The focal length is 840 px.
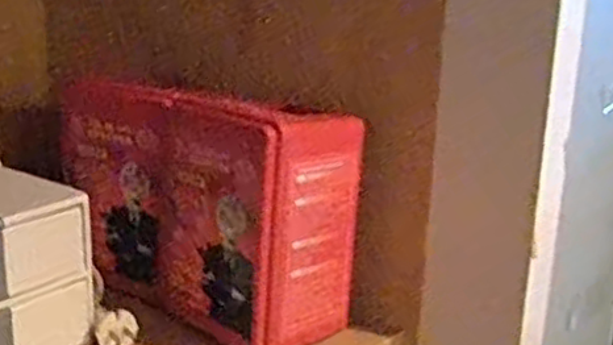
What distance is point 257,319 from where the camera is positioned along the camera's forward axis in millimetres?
628

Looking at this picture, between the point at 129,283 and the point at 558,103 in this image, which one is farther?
the point at 129,283

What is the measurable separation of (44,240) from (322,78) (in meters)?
0.263

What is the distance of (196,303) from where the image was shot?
673 mm

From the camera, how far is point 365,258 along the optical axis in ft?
2.354

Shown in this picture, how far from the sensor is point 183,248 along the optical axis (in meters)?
0.674

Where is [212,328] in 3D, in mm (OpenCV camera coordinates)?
(-75, 124, 662)

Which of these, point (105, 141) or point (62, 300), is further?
point (105, 141)

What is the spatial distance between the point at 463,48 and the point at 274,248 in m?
0.213

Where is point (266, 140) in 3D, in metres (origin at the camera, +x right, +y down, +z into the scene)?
(-0.029, -0.022, 0.589)

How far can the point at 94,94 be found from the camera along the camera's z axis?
71.7 cm

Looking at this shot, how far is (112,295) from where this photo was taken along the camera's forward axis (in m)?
0.732

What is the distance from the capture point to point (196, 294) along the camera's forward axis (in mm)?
671

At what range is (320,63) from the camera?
704 millimetres

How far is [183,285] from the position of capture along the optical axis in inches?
26.86

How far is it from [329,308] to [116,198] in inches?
8.33

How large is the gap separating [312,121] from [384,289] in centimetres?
17.9

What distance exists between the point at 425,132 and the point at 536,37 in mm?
106

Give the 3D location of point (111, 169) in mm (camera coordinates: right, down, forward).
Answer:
(-170, -3, 720)

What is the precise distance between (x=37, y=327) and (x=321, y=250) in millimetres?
220

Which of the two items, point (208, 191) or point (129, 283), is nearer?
point (208, 191)
